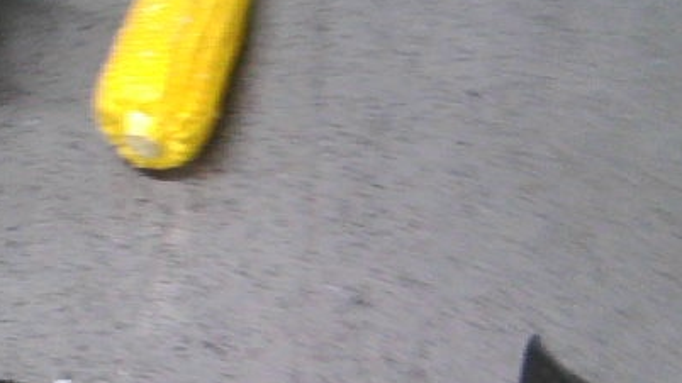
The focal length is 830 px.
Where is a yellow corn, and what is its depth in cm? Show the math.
Pixel: (177, 46)
Endpoints: (128, 11), (237, 52)
Size in the image = sqrt((237 - 128)^2 + (52 - 11)^2) = 116 px
Real size: about 5.3 cm
Depth = focal length * real size / size in the image = 830 * 5.3 / 116 = 37.9 cm
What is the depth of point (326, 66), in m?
0.42
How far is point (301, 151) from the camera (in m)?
0.38
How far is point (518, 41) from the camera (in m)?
0.43
